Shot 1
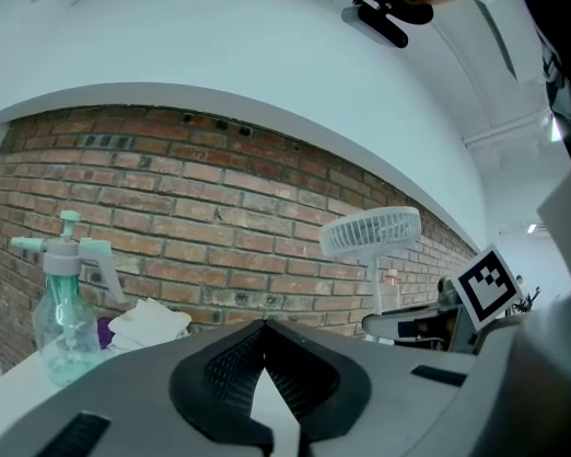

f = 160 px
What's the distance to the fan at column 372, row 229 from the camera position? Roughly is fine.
Roughly 18 cm.
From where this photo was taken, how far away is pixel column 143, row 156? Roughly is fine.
36 cm or so.
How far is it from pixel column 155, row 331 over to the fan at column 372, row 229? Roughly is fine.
About 45 cm, straight-line.
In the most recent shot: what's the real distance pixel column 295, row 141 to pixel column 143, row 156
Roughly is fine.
~50 cm
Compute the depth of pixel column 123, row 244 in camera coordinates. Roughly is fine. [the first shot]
Maybe 32 cm.
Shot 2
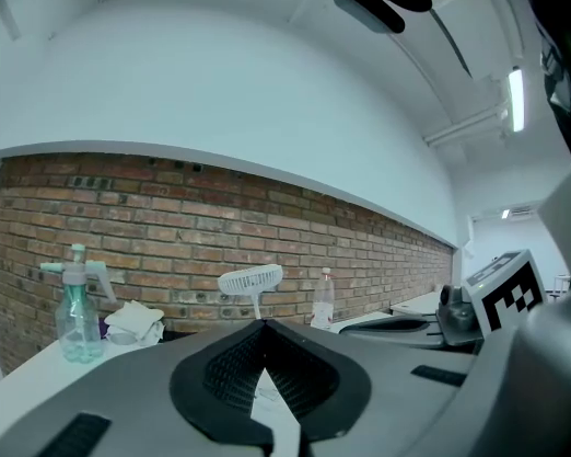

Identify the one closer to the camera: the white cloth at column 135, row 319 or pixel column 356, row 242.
Looks like the white cloth at column 135, row 319.
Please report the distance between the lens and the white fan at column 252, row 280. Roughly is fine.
Roughly 31 cm.
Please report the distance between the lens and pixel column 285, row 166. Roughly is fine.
64 cm from the camera.
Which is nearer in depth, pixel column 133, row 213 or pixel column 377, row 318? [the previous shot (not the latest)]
Pixel column 377, row 318 is nearer the lens.
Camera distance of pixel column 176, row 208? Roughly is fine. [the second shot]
Depth: 55 cm.
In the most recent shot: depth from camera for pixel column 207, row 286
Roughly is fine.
57 cm from the camera.
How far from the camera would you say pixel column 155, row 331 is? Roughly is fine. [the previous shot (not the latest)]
It's about 26 cm away.
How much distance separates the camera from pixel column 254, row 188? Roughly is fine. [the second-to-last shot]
I'd say 49 cm.
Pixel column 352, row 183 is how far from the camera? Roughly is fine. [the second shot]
It's roughly 81 cm from the lens.
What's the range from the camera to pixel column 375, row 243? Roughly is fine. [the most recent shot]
111 cm from the camera.
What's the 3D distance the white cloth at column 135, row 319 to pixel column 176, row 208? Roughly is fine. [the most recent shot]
Close to 43 cm.
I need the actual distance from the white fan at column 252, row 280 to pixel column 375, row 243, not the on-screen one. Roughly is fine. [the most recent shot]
Roughly 107 cm in a straight line.
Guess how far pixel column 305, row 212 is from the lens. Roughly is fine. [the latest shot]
It's 85 cm away.
